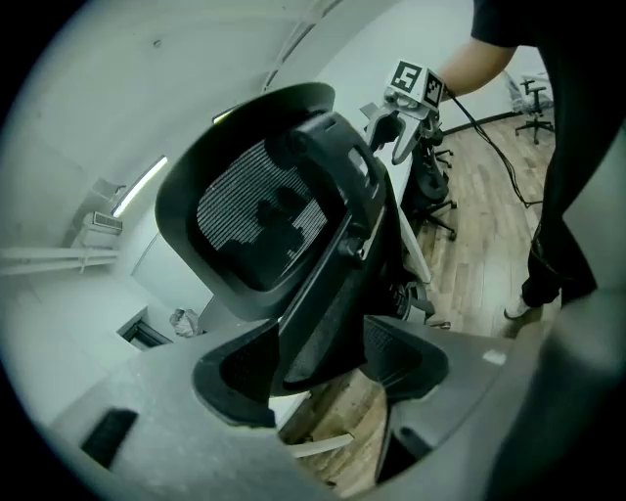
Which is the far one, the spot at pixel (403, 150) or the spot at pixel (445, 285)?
the spot at pixel (445, 285)
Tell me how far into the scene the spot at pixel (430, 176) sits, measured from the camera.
0.769 meters
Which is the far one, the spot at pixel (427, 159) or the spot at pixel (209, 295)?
the spot at pixel (209, 295)
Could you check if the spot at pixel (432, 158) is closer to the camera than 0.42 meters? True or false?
false
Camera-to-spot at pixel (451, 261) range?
0.852 meters
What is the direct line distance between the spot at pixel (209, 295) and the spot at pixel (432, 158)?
3.511 meters
